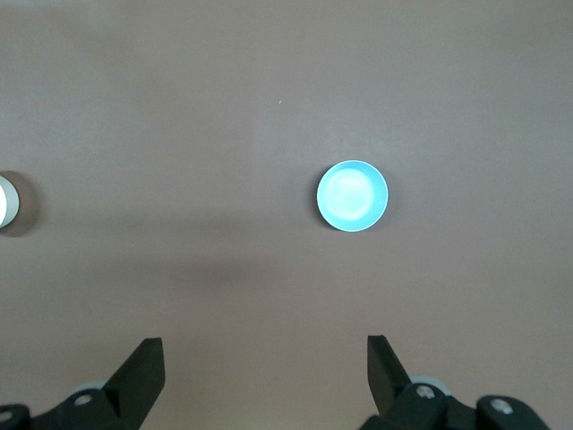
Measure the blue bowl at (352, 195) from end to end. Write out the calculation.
True size: about 12.5 cm
Endpoints: (316, 196), (389, 196)
Apparent size = 389 - 316 = 73 px
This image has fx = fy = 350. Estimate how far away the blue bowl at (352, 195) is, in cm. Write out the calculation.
Depth = focal length * true size / apparent size = 350 * 12.5 / 73 = 59.9 cm
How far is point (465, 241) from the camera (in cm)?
64.1
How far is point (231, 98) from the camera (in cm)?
60.6
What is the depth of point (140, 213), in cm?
62.7
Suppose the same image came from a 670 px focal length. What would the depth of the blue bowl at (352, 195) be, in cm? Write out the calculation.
Depth = focal length * true size / apparent size = 670 * 12.5 / 73 = 114.7 cm
